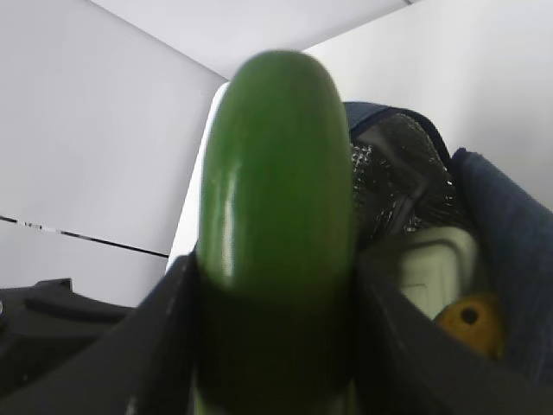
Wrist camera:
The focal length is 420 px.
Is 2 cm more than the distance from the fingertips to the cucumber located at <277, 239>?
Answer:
No
